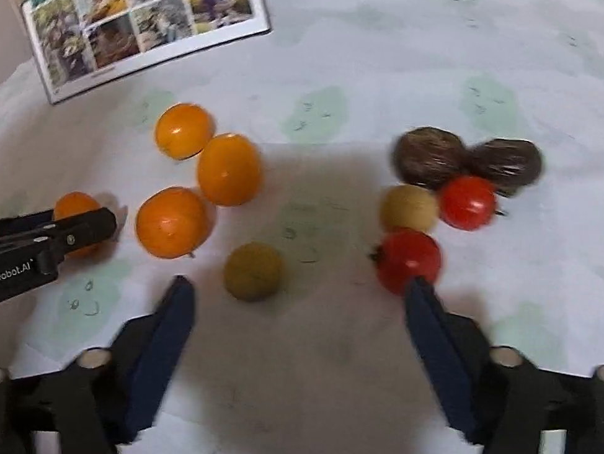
Input: Any idea how wide the small yellow-green fruit at (254, 271) is?
Output: Side to side, the width of the small yellow-green fruit at (254, 271) is about 3 centimetres.
Input: How much distance lies between the red tomato at (409, 260) and the pale round fruit at (406, 208), point to point?
Output: As the crow flies, the red tomato at (409, 260) to the pale round fruit at (406, 208) is 3 centimetres.
Input: Camera distance of the small yellow-green fruit at (254, 271)?
Output: From the viewpoint of this photo, the small yellow-green fruit at (254, 271) is 16 centimetres away.
Input: How far off is the pale round fruit at (406, 208) from whoever took this picture?
Output: By my estimate, the pale round fruit at (406, 208) is 17 centimetres from the camera.
